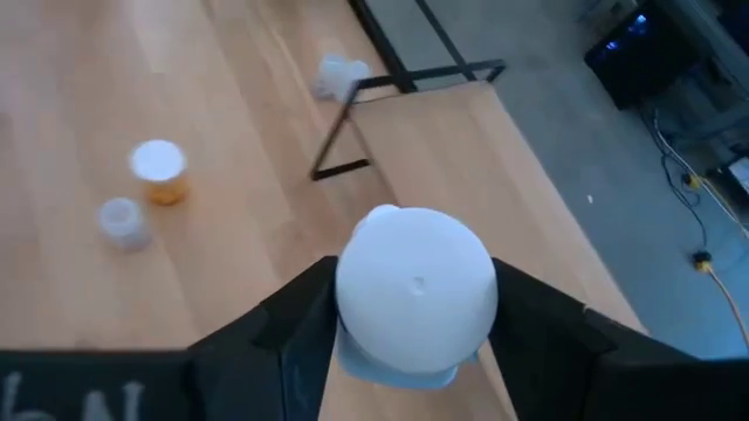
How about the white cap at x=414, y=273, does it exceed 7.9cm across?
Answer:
no
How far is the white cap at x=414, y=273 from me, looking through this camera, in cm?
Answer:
~8.9cm
